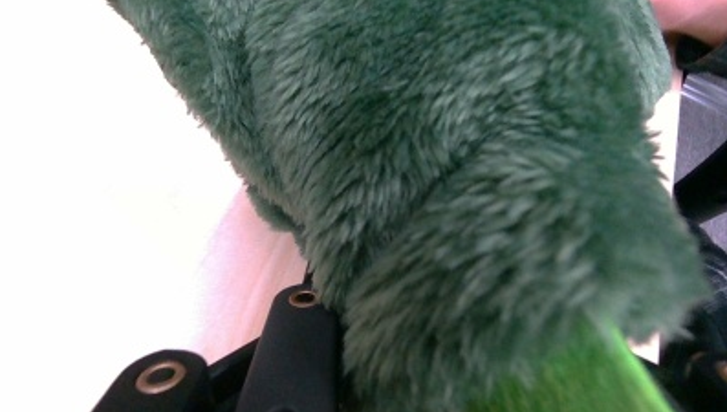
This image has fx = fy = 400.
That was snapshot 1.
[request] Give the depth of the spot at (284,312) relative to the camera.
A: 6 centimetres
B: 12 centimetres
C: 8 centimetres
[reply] C
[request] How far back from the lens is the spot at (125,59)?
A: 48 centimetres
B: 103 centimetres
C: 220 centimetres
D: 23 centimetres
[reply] D
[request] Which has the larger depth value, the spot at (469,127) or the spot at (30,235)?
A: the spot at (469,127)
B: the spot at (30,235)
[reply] B
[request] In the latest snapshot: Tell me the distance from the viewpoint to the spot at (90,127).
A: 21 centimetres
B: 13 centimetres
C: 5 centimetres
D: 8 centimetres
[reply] A
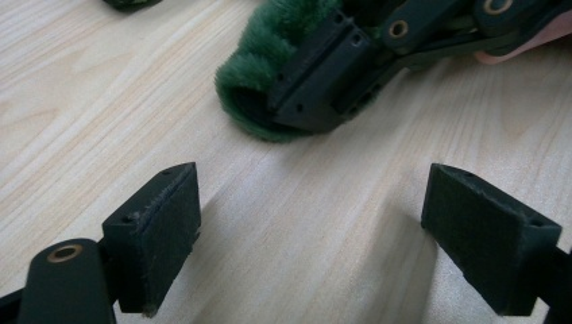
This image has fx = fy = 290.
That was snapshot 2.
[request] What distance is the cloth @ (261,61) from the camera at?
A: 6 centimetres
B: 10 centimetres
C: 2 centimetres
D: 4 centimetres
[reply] B
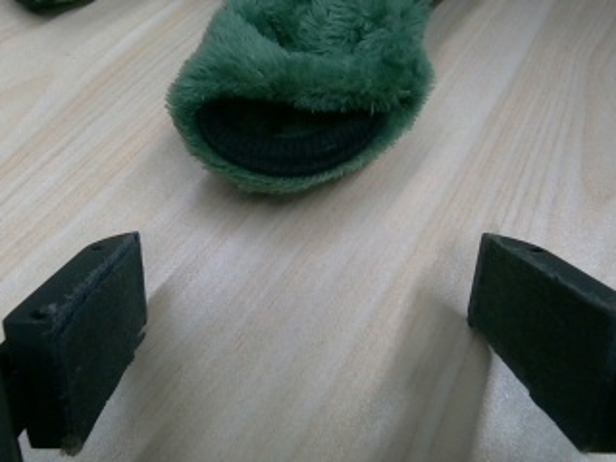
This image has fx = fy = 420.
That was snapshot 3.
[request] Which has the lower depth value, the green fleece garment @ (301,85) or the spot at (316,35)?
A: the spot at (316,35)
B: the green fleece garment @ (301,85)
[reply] B
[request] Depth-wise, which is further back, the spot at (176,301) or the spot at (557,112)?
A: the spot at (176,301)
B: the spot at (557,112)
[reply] B
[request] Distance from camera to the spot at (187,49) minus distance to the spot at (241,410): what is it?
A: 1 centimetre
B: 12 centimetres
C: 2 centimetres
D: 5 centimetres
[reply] D
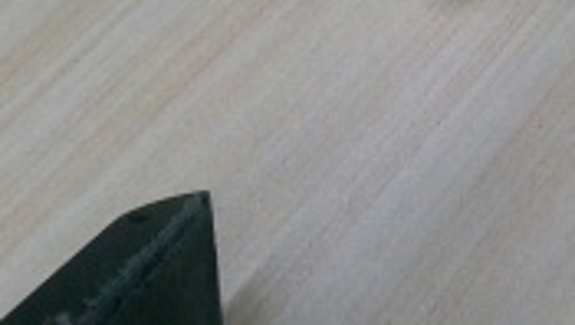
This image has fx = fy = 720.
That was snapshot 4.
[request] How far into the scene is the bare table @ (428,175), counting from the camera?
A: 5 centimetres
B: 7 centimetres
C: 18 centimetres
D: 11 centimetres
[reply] D
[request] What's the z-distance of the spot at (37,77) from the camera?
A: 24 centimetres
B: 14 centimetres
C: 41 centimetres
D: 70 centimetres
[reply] B
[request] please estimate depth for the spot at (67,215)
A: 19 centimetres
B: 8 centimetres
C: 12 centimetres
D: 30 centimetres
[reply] C
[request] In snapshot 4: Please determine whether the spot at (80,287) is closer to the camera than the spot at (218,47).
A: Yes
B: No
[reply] A
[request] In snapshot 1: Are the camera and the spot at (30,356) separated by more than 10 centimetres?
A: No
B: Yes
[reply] B
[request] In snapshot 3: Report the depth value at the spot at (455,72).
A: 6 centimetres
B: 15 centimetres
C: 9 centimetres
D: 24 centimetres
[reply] B
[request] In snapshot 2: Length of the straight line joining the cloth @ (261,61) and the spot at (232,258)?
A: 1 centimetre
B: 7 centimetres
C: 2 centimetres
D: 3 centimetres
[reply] B
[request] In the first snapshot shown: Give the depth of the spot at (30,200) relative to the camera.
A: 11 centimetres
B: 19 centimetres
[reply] B
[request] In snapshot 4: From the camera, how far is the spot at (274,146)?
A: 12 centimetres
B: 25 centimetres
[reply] A
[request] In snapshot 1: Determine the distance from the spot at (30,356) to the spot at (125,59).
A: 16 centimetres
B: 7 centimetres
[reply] A
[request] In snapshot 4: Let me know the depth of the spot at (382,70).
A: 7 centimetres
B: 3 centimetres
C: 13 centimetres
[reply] C
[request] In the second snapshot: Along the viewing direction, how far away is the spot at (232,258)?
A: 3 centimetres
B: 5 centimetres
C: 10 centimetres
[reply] C
